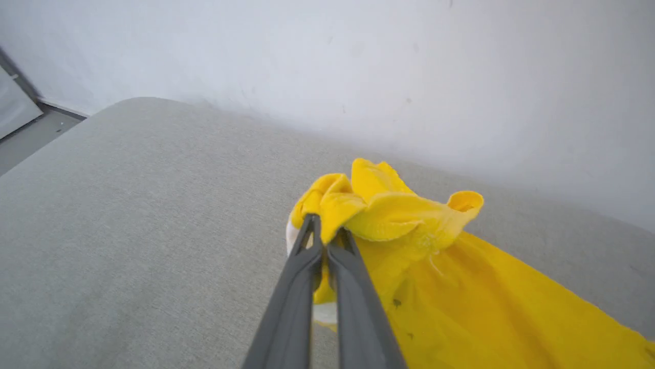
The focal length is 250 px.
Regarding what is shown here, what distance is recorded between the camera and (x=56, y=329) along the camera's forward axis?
0.802ft

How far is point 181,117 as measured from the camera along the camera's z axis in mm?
494

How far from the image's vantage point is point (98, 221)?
0.32m

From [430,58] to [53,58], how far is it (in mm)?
1397

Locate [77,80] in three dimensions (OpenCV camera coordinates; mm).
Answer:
(-1020, -424, 993)

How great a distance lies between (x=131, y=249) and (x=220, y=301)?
0.14 metres

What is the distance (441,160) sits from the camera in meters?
0.51

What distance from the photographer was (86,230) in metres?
0.31

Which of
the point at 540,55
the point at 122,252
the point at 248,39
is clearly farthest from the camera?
the point at 248,39

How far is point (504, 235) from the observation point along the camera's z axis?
29.8 centimetres

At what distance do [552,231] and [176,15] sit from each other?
30.96 inches

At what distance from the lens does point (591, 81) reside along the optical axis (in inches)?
12.40

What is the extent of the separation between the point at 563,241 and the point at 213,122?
56.8 centimetres

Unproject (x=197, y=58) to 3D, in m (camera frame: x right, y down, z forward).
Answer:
(-0.315, -0.307, 0.615)

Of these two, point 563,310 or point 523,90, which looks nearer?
point 563,310

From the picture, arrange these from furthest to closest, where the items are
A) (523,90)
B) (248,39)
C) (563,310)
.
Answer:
(248,39) → (523,90) → (563,310)

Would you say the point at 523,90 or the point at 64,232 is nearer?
the point at 64,232

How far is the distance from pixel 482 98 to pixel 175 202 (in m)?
0.48

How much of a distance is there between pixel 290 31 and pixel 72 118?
4.971ft

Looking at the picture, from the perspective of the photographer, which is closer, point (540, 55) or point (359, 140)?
point (540, 55)

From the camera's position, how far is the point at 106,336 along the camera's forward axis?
23.7cm

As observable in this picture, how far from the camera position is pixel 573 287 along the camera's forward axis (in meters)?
0.26

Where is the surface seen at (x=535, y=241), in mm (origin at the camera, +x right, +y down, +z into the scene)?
(251, 69, 295)
